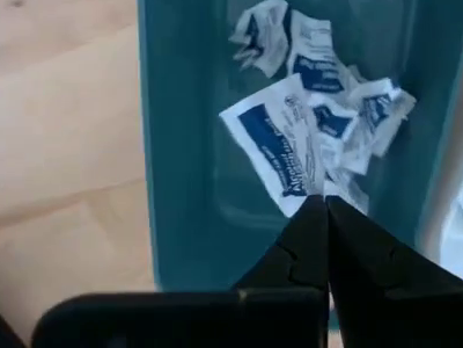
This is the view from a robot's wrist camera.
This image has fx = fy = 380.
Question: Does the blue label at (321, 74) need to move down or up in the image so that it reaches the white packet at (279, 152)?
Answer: down

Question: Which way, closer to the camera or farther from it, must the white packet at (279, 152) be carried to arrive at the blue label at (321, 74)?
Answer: farther

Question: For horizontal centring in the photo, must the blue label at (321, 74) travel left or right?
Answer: left

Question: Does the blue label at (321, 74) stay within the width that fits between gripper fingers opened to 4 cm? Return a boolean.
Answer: true

